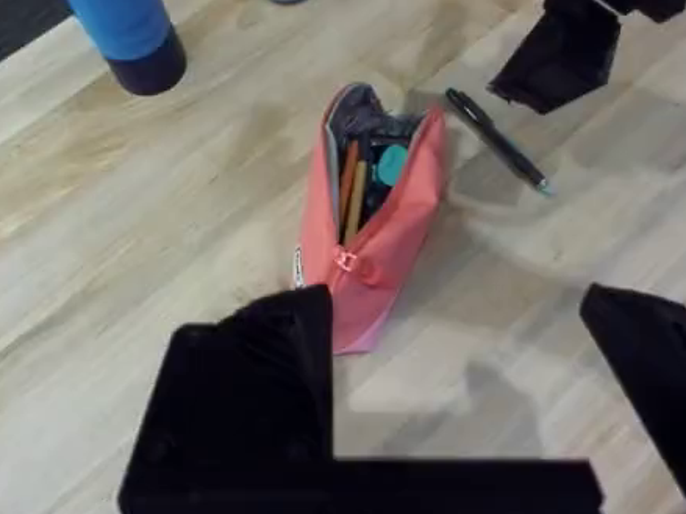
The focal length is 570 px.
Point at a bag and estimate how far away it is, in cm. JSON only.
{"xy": [361, 263], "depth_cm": 42.5}
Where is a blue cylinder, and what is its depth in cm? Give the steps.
Location: (116, 2)
Endpoints: (93, 40), (162, 5)
Size in pixels = sqrt((162 - 93)^2 + (40 - 5)^2) = 77 px
Physical size: about 6.9 cm
Depth = focal length * physical size / size in pixels = 570 * 6.9 / 77 = 51.1 cm
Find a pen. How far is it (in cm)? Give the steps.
Location: (466, 107)
Endpoints: (448, 89), (550, 194)
Size in pixels = sqrt((550 - 448)^2 + (194 - 89)^2) = 146 px
Physical size: about 14.1 cm
Depth = focal length * physical size / size in pixels = 570 * 14.1 / 146 = 55.0 cm
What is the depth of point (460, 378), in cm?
47.8
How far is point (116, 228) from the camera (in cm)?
53.2
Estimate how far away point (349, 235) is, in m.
0.481
